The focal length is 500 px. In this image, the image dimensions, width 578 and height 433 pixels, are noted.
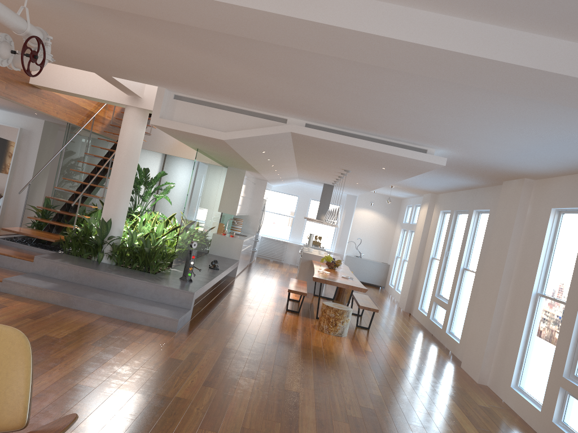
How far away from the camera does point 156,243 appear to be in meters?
7.65

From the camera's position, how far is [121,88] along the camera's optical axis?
645 cm

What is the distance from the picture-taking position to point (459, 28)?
257 centimetres

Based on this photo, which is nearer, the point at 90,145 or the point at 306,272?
the point at 90,145

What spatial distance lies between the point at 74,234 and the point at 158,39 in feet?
12.9

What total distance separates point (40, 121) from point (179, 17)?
8.53 metres

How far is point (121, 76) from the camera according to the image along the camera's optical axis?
5.70 meters

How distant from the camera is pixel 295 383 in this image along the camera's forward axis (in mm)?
4914

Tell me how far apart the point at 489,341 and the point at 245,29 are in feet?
17.2

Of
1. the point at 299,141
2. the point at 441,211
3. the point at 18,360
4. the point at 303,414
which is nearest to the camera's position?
the point at 18,360

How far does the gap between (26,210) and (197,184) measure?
14.7ft

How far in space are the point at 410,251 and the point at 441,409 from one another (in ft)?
24.9

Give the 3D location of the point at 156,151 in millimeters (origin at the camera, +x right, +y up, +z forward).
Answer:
(-2971, 1451, 11235)

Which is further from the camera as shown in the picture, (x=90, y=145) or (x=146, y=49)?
(x=90, y=145)

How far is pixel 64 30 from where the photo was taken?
166 inches

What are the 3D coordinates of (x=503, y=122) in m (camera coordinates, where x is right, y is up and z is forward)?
(1.71, 0.76, 4.00)

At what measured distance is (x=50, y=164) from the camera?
10849 millimetres

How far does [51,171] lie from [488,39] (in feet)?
36.3

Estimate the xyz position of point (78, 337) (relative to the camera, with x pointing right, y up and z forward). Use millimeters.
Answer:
(-2023, -1170, 4815)

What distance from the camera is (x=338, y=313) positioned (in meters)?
7.28

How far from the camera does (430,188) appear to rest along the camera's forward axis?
10170mm

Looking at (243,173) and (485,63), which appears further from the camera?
(243,173)

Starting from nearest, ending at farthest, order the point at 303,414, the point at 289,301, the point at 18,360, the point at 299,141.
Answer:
the point at 18,360
the point at 303,414
the point at 299,141
the point at 289,301
